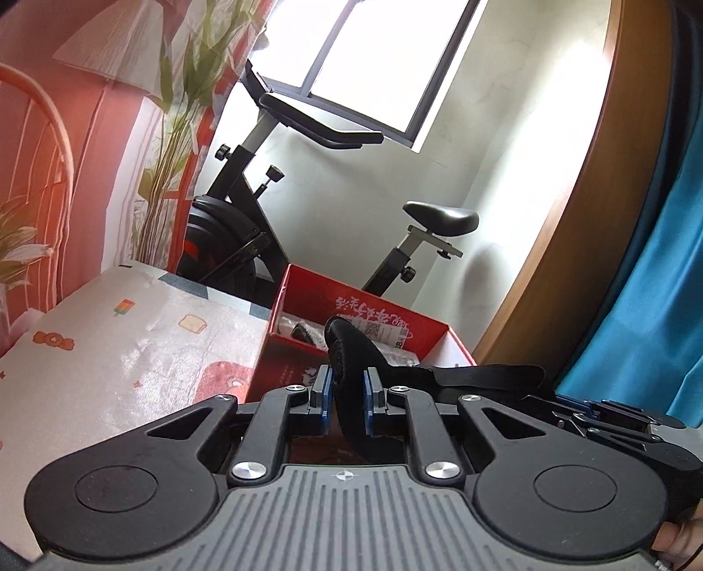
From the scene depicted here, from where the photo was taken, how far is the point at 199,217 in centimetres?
91.4

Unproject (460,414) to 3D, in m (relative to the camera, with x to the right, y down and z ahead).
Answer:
(0.033, 0.035, 0.088)

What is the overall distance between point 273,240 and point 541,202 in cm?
80.8

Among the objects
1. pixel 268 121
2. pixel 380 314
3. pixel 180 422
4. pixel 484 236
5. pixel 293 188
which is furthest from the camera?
pixel 293 188

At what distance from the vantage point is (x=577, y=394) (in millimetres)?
589

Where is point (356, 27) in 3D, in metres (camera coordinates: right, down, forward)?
(0.042, -1.164, 1.071)

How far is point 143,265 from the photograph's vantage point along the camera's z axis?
0.569 m

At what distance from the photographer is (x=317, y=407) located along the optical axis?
3.97 inches

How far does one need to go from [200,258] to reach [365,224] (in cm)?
64.1

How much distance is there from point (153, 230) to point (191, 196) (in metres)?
0.189

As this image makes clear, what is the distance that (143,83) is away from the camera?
33.5cm

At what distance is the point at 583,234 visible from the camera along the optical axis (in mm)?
700

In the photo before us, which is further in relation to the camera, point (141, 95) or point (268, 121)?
point (268, 121)

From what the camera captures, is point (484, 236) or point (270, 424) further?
point (484, 236)

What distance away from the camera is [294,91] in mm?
1162

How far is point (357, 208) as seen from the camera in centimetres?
125.0

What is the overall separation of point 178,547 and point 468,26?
1726 millimetres
